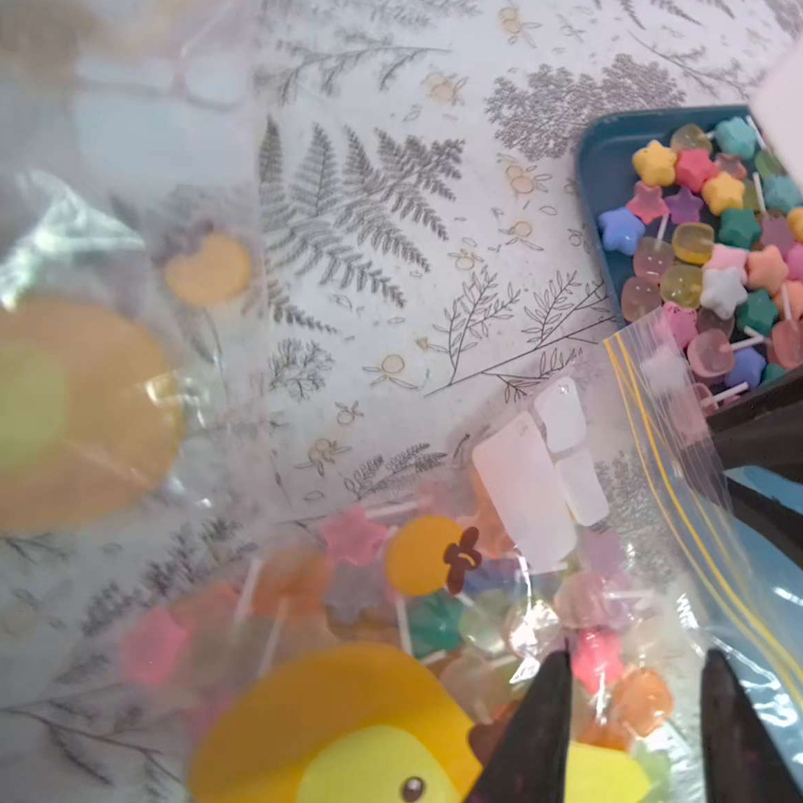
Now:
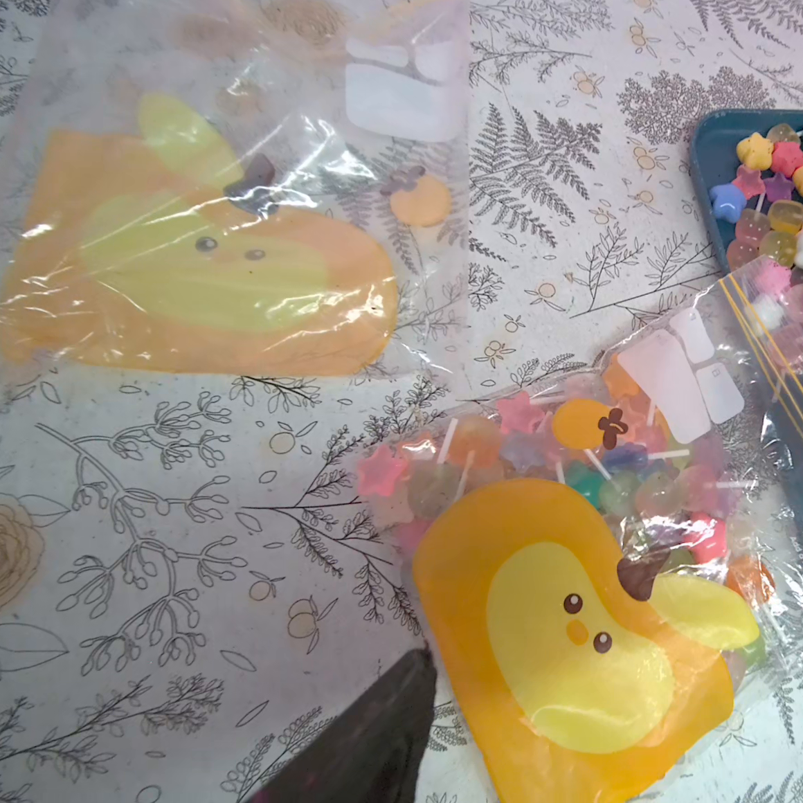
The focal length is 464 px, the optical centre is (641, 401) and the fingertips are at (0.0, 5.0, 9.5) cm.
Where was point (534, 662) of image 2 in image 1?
out of view
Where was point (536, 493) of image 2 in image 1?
[355, 666]
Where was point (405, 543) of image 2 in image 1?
[193, 734]
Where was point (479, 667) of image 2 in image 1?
out of view
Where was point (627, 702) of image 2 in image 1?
out of view
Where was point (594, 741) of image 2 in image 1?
out of view
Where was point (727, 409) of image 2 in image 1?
[593, 513]
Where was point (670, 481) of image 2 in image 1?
[548, 599]
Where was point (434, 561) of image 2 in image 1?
[216, 773]
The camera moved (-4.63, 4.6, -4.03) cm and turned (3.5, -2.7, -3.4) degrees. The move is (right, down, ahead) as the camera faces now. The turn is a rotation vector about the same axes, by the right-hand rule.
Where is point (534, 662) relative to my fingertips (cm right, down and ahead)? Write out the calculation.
Match in image 1: out of view, so can't triangulate
Depth ≈ 17.0 cm
Right of the camera ≈ -3.9 cm
Down from the camera ≈ 8.9 cm
From the fingertips = (right, down, depth) − fingertips = (-3.9, 8.9, 17.0) − (0.0, 5.0, 9.5) = (-3.9, 3.9, 7.5) cm
Between the fingers? no
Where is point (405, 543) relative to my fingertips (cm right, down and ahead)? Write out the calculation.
Match in image 1: (193, 734)
Lens distortion: small
Corrected for the turn = (193, 734) rotated by (-3.5, 2.7, 3.4) degrees = (196, 735)
Shift in x = 196 − 405 = -209 px
Pixels from centre = 196 − 641 = -445 px
Depth = (focal length × move right − pixels from centre × move ahead) ÷ shift = (464 × (-4.63) − (-445) × (-4.03)) ÷ (-209) = (-2148.32 − 1793.35) ÷ (-209) = -3941.67 ÷ (-209) = 18.9 cm
Right of the camera ≈ -9.6 cm
Down from the camera ≈ 5.4 cm
From the fingertips = (right, down, depth) − fingertips = (-9.6, 5.4, 18.9) − (0.0, 5.0, 9.5) = (-9.6, 0.4, 9.4) cm
Between the fingers? no
